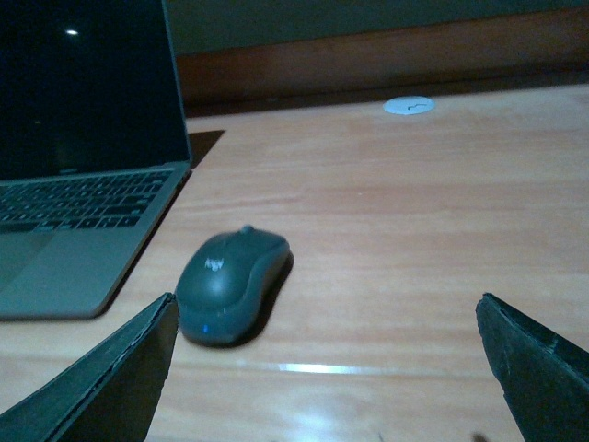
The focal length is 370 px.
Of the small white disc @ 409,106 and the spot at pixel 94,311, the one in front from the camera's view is the spot at pixel 94,311.
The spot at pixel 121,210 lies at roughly 0.360 m from the camera.
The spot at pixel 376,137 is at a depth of 0.444 m.
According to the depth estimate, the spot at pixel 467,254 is 0.264 m from the camera.
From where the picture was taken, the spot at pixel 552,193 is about 0.313 m away.
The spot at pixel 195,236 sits 0.325 m from the camera.
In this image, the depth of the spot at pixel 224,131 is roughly 0.529 m.
